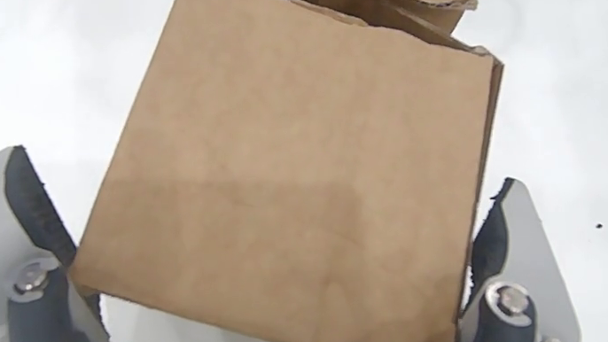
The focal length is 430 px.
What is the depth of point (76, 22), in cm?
18.7
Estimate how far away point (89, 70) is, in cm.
18.1
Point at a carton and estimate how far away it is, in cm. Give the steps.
Pixel: (296, 185)
Opposite edges: (136, 96), (478, 194)
Apparent span = √((478 - 136)² + (194 - 96)²) = 356 px
Physical span ≈ 8.0 cm
Depth = focal length · physical span / apparent span = 430 · 8.0 / 356 = 9.7 cm
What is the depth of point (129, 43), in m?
0.186
